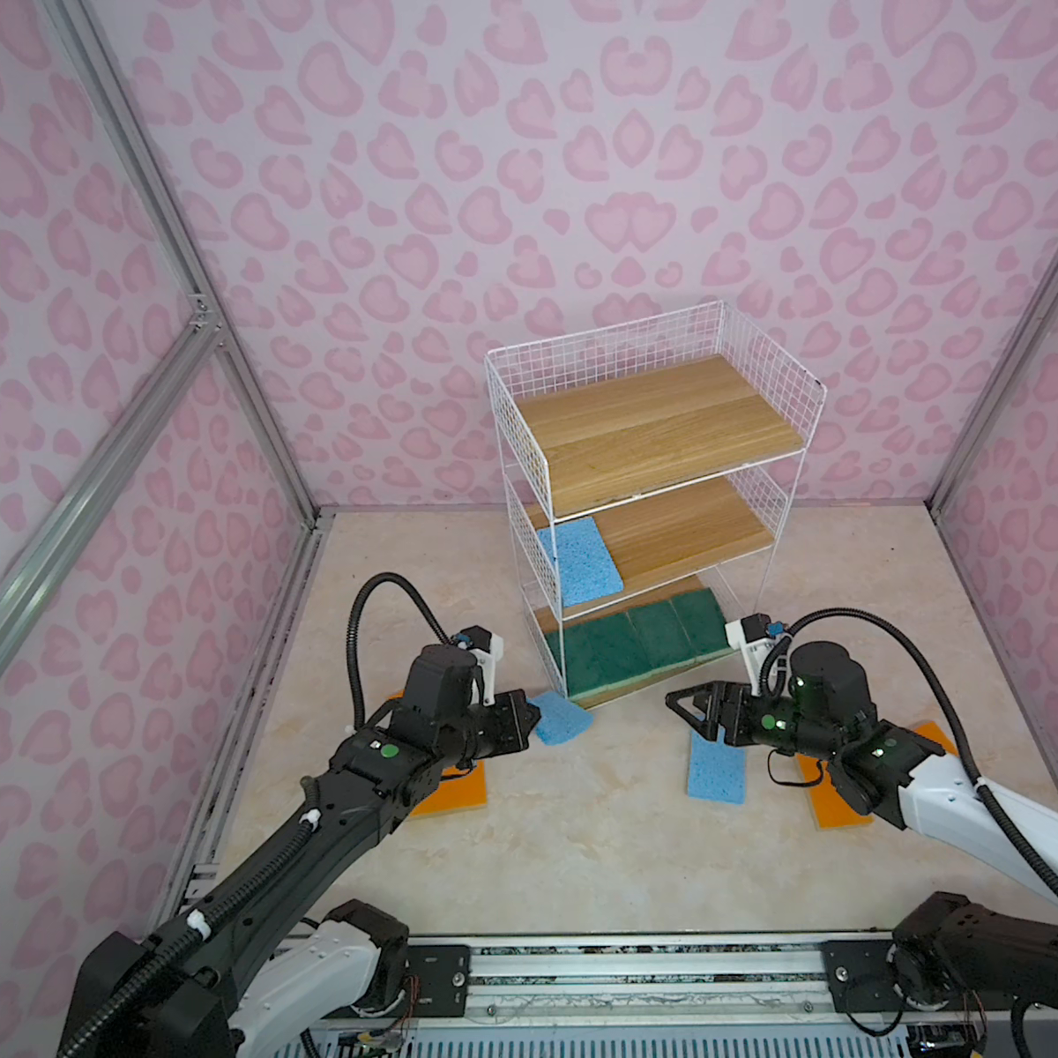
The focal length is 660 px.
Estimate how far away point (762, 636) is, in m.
0.741
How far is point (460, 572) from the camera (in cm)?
114.2
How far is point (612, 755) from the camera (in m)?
0.928
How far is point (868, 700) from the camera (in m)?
0.639
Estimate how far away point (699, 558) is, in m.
0.826
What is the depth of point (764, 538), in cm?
84.5
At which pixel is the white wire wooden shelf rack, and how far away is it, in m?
(640, 459), 0.700 m
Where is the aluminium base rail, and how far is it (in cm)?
(784, 979), 76.2 cm
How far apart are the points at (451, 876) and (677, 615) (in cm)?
49.3
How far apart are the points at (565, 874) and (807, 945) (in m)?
0.298
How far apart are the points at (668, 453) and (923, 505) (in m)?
0.772
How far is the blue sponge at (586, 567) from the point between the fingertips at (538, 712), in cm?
19.2
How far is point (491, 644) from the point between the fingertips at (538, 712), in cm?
11.7
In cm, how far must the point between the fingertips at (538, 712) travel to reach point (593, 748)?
15.3
